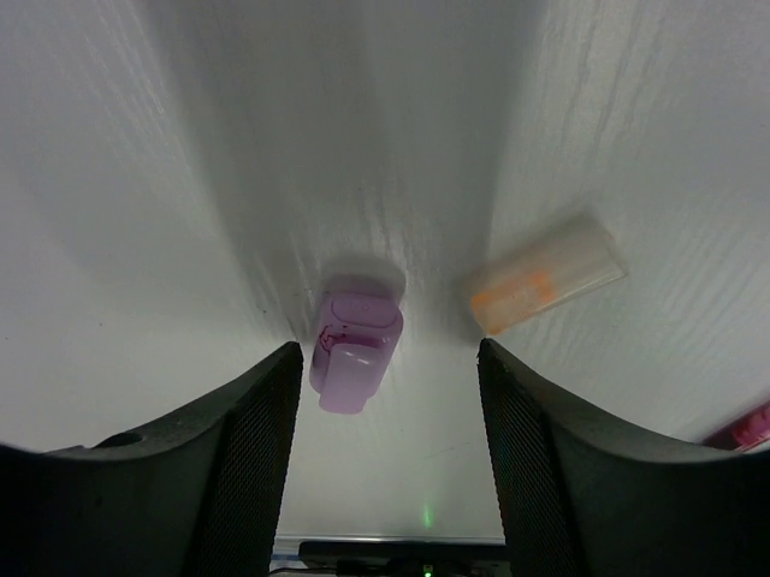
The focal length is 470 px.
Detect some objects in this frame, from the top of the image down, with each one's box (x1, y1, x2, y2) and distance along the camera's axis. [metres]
- purple plastic bottle: [309, 293, 403, 415], 0.128 m
- dark red object: [704, 403, 770, 452], 0.182 m

